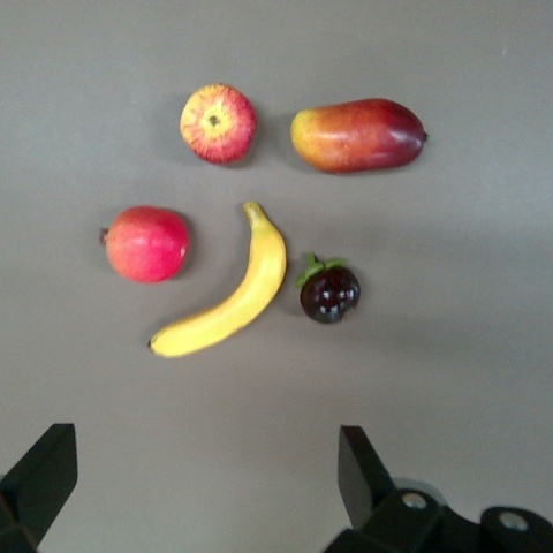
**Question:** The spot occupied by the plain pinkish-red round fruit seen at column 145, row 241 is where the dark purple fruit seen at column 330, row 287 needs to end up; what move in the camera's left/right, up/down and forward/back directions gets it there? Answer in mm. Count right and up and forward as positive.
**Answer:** -174, 43, -16

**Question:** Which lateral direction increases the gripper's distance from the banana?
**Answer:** right

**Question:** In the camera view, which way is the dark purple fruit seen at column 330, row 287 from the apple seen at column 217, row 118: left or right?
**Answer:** right

